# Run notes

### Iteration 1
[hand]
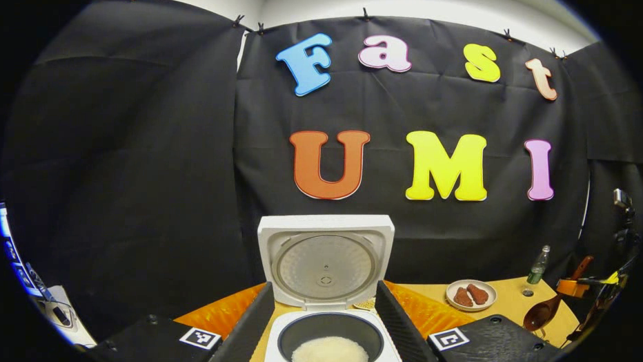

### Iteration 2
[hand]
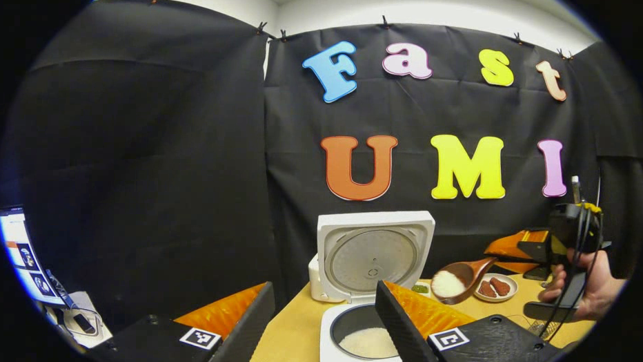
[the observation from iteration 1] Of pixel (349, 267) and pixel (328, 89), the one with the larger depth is pixel (328, 89).
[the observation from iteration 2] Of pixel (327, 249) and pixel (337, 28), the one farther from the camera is pixel (337, 28).
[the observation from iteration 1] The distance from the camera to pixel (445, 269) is 736 millimeters.
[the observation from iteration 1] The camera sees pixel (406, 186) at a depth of 800 millimeters.
